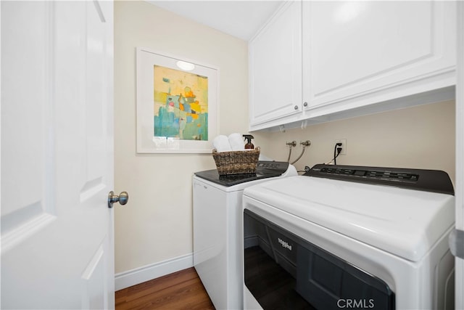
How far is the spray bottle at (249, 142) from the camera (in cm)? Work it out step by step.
Edges: (248, 134), (248, 149)
Physical size ≈ 13.1 cm
Apparent size = 149 − 134 = 15 px
Focal length ≈ 170 px
Depth = focal length × physical size ÷ apparent size = 170 × 13.1 ÷ 15 = 148.5 cm
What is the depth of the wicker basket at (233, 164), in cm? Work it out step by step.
Edges: (212, 156), (260, 153)
Physical size ≈ 35.0 cm
Apparent size = √((260 − 212)² + (156 − 153)²) = 48 px
Depth = focal length × physical size ÷ apparent size = 170 × 35.0 ÷ 48 = 124.0 cm
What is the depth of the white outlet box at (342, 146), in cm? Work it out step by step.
Edges: (340, 138), (342, 154)
Physical size ≈ 12.8 cm
Apparent size = √((342 − 340)² + (154 − 138)²) = 16 px
Depth = focal length × physical size ÷ apparent size = 170 × 12.8 ÷ 16 = 136.0 cm
